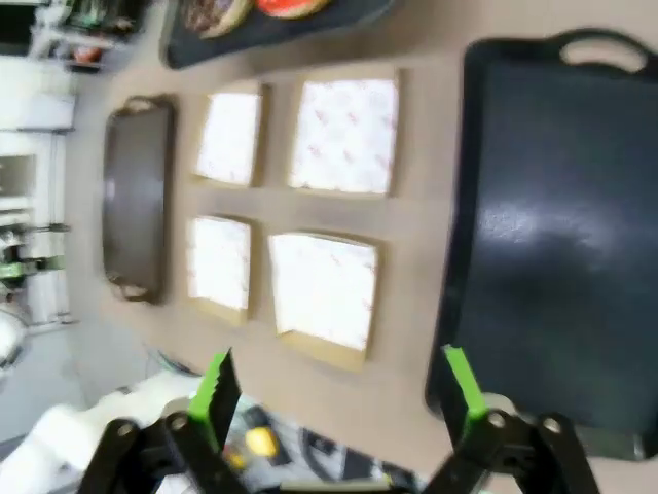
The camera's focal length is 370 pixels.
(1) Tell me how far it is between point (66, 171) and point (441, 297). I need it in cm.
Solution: 403
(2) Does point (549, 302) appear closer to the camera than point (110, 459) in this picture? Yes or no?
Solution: no
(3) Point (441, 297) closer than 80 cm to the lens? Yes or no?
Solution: yes
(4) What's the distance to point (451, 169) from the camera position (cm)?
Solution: 36
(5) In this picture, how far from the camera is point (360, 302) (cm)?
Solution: 43
